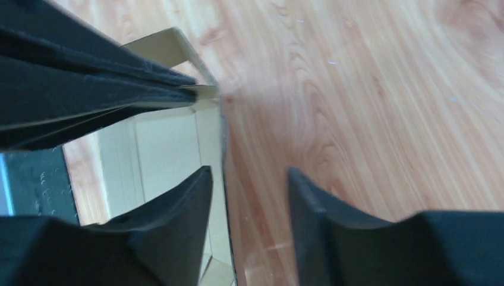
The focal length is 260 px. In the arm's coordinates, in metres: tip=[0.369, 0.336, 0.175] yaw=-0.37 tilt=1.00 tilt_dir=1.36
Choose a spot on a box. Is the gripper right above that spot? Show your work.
Box: pixel (132, 160)
Going straight down, the gripper lands at: (277, 170)
Error right in the image ≈ -0.196 m
Error up in the image ≈ 0.013 m
Image right, in the arm's axes = (cos(yaw), sin(yaw)) = (cos(-0.37), sin(-0.37)) = (0.932, -0.362)
Image up, in the arm's axes = (-sin(yaw), cos(yaw)) = (0.362, 0.932)
Move = error right · image right + error up · image up = -0.196 · (0.932, -0.362) + 0.013 · (0.362, 0.932) = (-0.178, 0.083) m
New position = tip + move = (0.369, 0.336) + (-0.178, 0.083) = (0.191, 0.419) m
Length of the move = √((-0.178)² + 0.083²) = 0.196 m
Lined up (within 0.02 m)? 0.196 ≥ 0.02, so no
